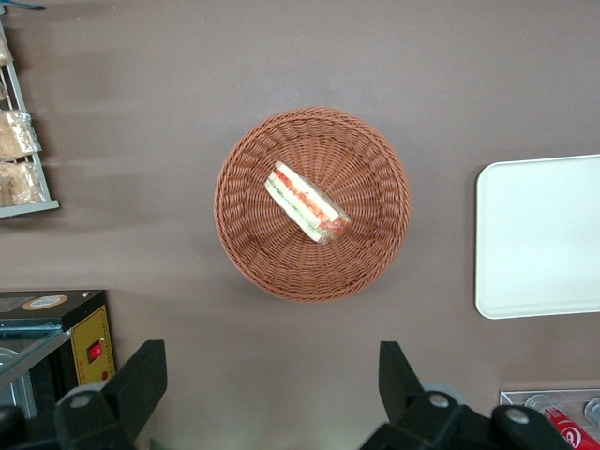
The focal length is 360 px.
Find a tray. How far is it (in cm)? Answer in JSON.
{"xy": [539, 239], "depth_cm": 60.0}
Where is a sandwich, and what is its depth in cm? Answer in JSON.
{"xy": [307, 203], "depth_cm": 49.1}
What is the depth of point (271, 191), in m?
0.525
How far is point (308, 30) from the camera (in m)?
0.546
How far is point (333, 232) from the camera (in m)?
0.480
